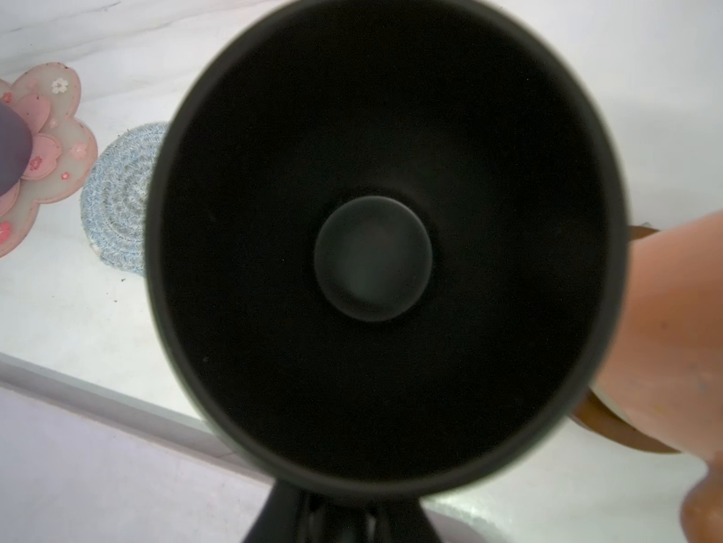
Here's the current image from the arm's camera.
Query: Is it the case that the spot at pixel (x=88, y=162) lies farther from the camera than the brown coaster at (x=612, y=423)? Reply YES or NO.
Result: YES
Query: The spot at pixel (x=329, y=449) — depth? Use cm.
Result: 6.2 centimeters
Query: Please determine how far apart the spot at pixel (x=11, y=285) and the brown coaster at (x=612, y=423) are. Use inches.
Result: 15.0 inches
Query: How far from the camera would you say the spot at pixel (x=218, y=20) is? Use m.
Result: 0.233 meters
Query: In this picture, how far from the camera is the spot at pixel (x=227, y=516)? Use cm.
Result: 16.9 centimeters
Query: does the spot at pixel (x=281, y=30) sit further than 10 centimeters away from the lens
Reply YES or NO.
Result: NO
